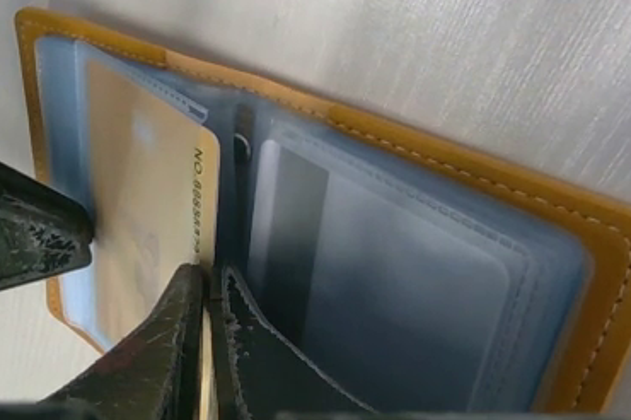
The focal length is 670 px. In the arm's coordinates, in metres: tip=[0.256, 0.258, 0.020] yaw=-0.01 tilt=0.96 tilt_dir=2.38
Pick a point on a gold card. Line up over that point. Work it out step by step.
Gold card: at (152, 156)
Where the gripper would land: (241, 265)
Offset right in the image ≈ -0.013 m
Offset up in the image ≈ 0.026 m
Image right, in the arm's axes = (cos(yaw), sin(yaw)) = (cos(-0.01), sin(-0.01)) = (1.000, -0.010)
Image up, in the arm's axes = (-sin(yaw), cos(yaw)) = (0.010, 1.000)
Move = offset right * image right + offset up * image up = -0.013 * (1.000, -0.010) + 0.026 * (0.010, 1.000) = (-0.013, 0.026) m
New position = tip + move = (0.256, 0.258) + (-0.013, 0.026) = (0.243, 0.284) m
Length of the move = sqrt((-0.013)^2 + 0.026^2) = 0.029 m
Lined up already (within 0.02 m)? 0.029 >= 0.02, so no
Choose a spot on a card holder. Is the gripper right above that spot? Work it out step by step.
Card holder: at (449, 279)
Where the gripper would land: (241, 265)
Offset right in the image ≈ 0.058 m
Offset up in the image ≈ 0.019 m (measured in the arm's xy plane; from this camera angle, the point appears below the landing spot)
Image right, in the arm's axes = (cos(yaw), sin(yaw)) = (cos(-0.01), sin(-0.01)) = (1.000, -0.010)
Image up, in the arm's axes = (-sin(yaw), cos(yaw)) = (0.010, 1.000)
Move = offset right * image right + offset up * image up = 0.058 * (1.000, -0.010) + 0.019 * (0.010, 1.000) = (0.058, 0.018) m
New position = tip + move = (0.256, 0.258) + (0.058, 0.018) = (0.314, 0.276) m
Length of the move = sqrt(0.058^2 + 0.018^2) = 0.061 m
Lined up (within 0.02 m)? 0.061 >= 0.02, so no
